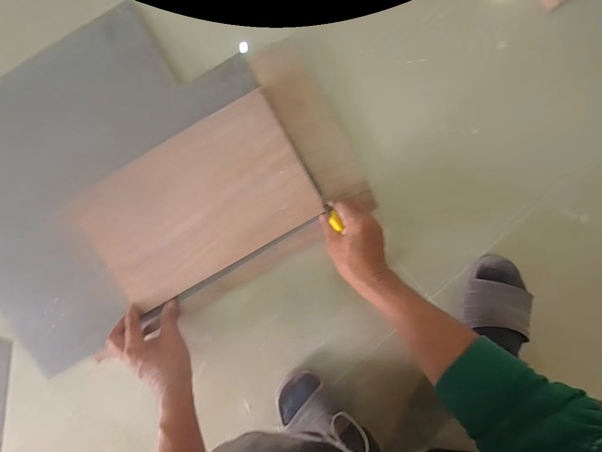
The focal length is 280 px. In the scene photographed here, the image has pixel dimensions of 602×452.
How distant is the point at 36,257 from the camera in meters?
0.424

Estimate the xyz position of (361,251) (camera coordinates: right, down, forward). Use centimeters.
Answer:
(8.1, 3.4, 37.4)

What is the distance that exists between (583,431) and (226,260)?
0.412 m

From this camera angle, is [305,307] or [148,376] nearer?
[148,376]

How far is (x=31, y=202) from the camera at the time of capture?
0.407 m

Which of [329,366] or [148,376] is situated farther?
[329,366]

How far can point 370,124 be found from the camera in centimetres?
44.6

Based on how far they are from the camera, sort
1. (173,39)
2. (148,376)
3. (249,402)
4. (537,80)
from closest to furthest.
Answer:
1. (148,376)
2. (173,39)
3. (249,402)
4. (537,80)

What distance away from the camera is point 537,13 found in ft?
1.454

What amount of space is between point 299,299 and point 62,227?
1.244 feet

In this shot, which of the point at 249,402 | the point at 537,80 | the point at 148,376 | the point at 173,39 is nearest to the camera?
the point at 148,376

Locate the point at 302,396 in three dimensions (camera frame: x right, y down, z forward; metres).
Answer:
(0.002, 0.281, 0.460)

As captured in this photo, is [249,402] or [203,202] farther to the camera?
[249,402]

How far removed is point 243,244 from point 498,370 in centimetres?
34.4

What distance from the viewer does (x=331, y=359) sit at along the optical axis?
1.600 ft

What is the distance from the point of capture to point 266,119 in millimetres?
414

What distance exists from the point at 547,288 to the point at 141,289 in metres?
0.825

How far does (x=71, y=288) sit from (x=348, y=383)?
1.570 feet

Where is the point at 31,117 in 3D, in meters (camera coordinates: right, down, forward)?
(-0.404, -0.162, 0.419)

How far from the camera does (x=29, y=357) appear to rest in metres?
0.462

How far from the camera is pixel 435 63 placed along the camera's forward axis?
44.9cm

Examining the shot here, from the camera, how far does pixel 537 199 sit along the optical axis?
2.072ft

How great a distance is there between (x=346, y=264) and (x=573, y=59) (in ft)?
2.022
